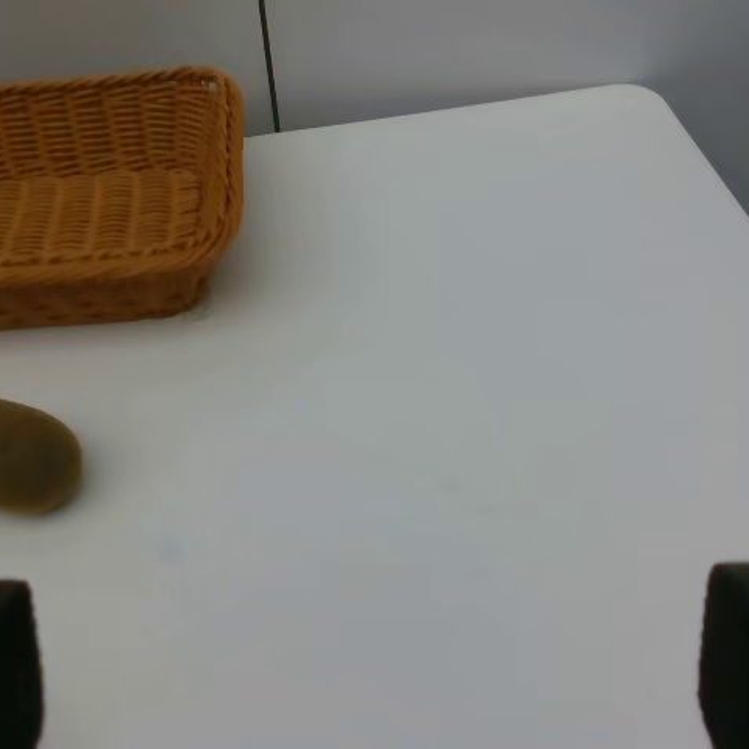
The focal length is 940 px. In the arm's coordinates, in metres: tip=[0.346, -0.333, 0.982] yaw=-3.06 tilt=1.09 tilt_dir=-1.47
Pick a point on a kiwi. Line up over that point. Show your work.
Kiwi: pixel (0, 453)
Where the gripper would land: below the image
Offset right in the image ≈ -0.167 m
Offset up in the image ≈ 0.198 m
Image right, in the arm's axes = (cos(yaw), sin(yaw)) = (cos(-3.06), sin(-3.06)) = (-0.997, -0.082)
Image up, in the arm's axes = (-sin(yaw), cos(yaw)) = (0.082, -0.997)
Move = offset right × image right + offset up × image up = -0.167 × (-0.997, -0.082) + 0.198 × (0.082, -0.997) = (0.183, -0.184) m
Target = tip + move = (0.346, -0.333) + (0.183, -0.184) = (0.529, -0.517) m
Length of the move = √(0.183² + (-0.184)²) = 0.260 m
Lined up before the move (within 0.02 m)? 0.260 ≥ 0.02, so no
